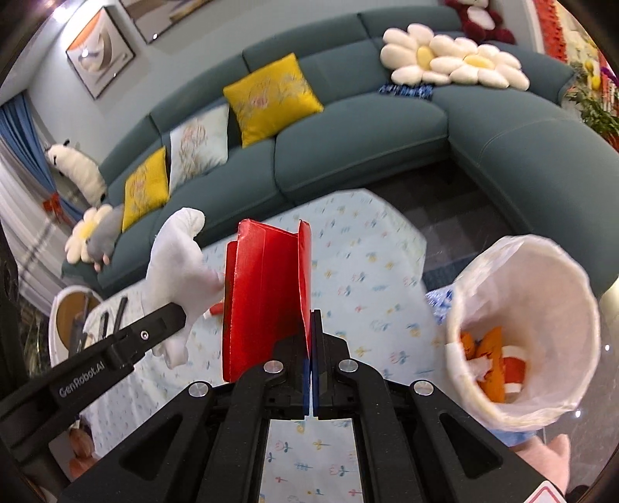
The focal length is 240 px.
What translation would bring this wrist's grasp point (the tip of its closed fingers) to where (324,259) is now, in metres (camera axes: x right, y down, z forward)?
(0.022, -0.037, 0.277)

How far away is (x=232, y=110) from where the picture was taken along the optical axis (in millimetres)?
1072

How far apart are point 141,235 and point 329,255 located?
3.693ft

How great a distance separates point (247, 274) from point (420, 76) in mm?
1334

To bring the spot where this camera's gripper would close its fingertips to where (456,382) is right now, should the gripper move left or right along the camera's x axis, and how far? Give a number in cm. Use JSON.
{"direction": "right", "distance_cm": 15.5}

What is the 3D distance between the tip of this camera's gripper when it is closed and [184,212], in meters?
0.102

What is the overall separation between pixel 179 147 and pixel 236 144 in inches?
12.77

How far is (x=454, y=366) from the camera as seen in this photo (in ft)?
0.679

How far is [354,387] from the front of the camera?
0.071 meters

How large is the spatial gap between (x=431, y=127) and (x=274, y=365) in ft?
3.046

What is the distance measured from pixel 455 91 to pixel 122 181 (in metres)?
2.114

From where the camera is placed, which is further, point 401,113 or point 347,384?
point 401,113

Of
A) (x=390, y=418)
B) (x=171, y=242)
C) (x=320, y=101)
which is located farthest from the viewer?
(x=320, y=101)

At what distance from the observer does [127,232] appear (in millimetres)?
1122

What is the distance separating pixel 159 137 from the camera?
120.8 centimetres

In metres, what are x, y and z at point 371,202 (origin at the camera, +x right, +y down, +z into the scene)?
(0.116, -0.110, 0.445)

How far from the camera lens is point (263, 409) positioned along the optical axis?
0.064 meters

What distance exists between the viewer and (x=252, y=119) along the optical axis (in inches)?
39.63

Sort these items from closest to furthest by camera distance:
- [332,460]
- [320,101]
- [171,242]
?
[171,242] < [332,460] < [320,101]

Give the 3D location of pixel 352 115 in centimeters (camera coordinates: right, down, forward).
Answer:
(16.5, -57.6, 82.3)

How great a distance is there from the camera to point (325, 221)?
1.515 feet

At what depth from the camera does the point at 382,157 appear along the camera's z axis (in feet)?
2.557

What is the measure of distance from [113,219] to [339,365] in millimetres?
1700

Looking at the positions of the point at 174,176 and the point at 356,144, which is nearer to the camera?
the point at 356,144

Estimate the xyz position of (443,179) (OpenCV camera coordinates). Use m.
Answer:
(0.644, -0.390, 0.996)

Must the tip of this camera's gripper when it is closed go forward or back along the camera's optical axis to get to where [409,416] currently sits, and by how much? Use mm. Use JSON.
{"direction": "back", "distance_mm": 67}

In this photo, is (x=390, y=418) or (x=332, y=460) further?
(x=332, y=460)
